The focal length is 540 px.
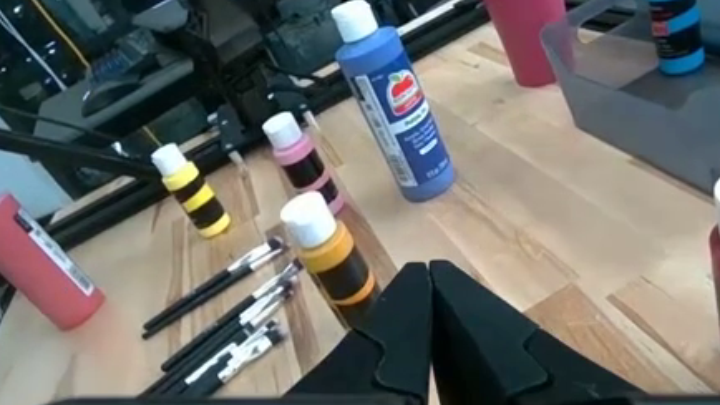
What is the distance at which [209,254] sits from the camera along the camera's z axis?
53.5cm

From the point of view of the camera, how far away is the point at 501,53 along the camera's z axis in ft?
2.065

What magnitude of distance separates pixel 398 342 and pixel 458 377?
0.049ft

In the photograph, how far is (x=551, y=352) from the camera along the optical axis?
66mm

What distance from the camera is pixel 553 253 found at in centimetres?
33.8

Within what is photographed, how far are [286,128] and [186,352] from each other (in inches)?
7.54

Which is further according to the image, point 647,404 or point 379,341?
point 379,341

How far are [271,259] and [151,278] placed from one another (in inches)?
5.86

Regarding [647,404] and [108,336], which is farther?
[108,336]

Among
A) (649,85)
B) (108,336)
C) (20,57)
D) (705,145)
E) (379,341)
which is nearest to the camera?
(379,341)

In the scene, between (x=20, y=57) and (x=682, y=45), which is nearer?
(x=682, y=45)

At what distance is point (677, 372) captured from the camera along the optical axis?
0.243m

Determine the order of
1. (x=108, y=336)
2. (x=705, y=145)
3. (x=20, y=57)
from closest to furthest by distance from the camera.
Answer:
(x=705, y=145) → (x=108, y=336) → (x=20, y=57)

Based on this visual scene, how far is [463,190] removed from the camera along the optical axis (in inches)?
17.26

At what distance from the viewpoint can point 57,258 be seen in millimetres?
514

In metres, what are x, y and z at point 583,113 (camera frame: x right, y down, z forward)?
(0.178, -0.071, 0.418)

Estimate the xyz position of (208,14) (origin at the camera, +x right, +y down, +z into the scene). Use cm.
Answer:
(-16.8, -20.9, 59.8)

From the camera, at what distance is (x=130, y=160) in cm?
69.9

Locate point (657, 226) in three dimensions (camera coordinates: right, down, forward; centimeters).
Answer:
(18.1, 1.5, 31.7)

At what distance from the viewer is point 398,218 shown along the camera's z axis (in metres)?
0.444

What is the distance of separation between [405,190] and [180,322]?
21.9cm

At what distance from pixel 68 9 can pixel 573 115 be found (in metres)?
3.788
